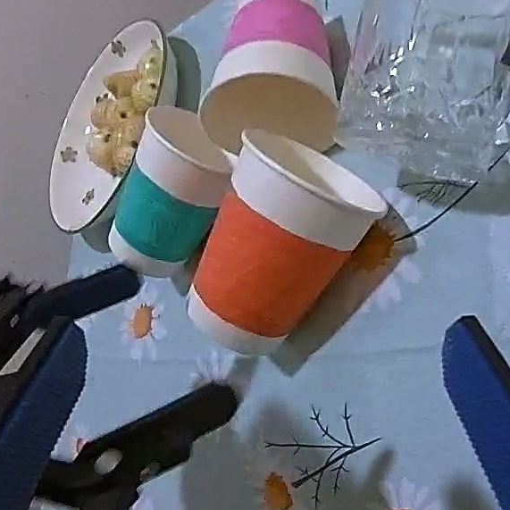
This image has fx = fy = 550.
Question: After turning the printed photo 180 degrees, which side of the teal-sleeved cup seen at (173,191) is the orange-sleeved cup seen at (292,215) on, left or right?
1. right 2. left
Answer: 2. left

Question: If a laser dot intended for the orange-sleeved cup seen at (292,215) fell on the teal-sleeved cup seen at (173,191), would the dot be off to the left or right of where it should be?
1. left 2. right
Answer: 1. left

